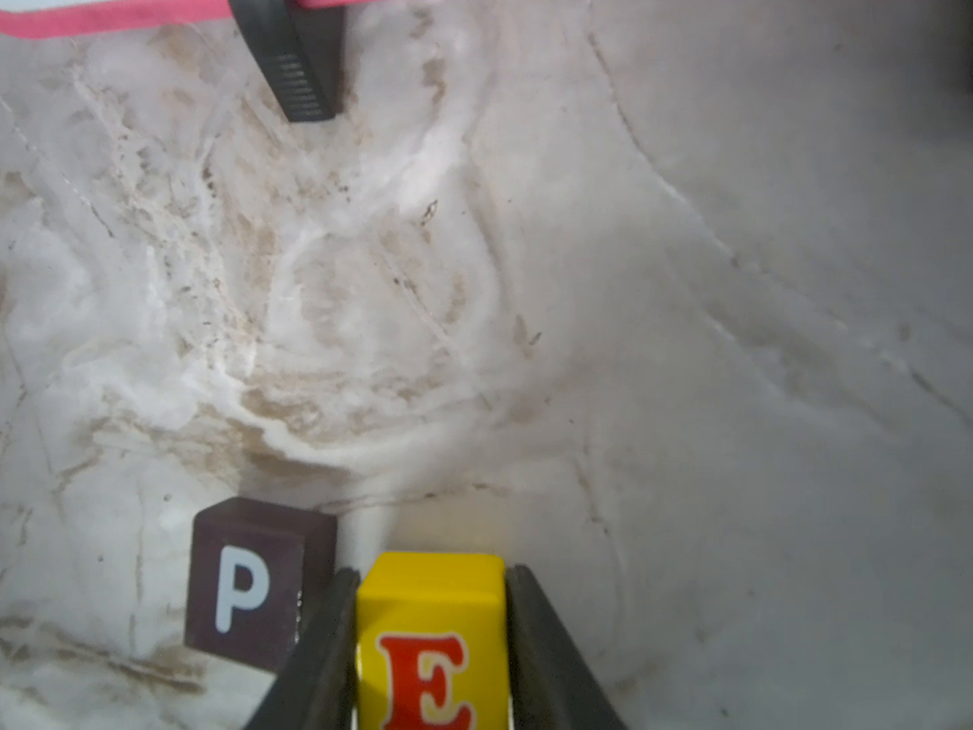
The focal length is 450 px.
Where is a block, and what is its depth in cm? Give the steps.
Location: (432, 667)
Opposite edges: (357, 645), (507, 645)
Size in the image = 507 - 357 = 150 px
Actual size ≈ 2.5 cm
Distance from the camera = focal length · actual size / size in the image = 450 · 2.5 / 150 = 7.5 cm
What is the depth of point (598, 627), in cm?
9.4
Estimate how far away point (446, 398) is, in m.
0.10
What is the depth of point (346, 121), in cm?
11.5
